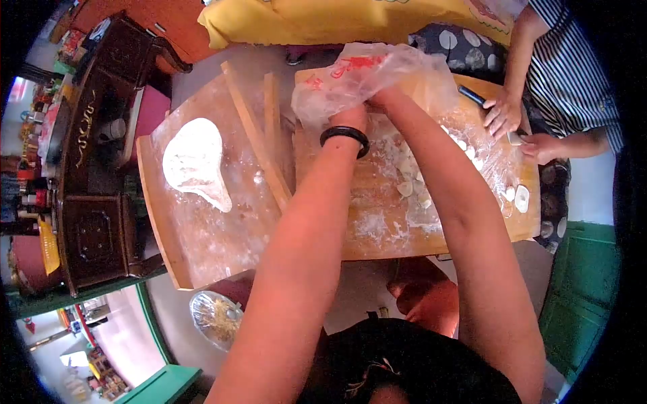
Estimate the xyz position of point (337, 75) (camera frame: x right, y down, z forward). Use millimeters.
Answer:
(42, -204, 292)

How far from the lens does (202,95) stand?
1.213 ft

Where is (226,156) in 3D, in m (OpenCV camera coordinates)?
(-0.155, -0.083, 0.354)

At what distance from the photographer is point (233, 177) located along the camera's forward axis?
0.35 m

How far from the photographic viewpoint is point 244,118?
0.31 metres

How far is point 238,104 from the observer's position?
31.3 cm

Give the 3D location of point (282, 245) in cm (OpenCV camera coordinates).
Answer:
(-2.8, 4.3, 19.6)

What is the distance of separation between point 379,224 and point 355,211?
0.06 metres

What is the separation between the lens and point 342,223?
22.9cm

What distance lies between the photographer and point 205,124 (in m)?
0.29

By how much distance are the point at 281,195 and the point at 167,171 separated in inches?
8.43

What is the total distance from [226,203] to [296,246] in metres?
0.17

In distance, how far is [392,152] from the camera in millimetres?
393

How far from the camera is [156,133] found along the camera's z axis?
0.38 metres

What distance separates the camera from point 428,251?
0.38 m
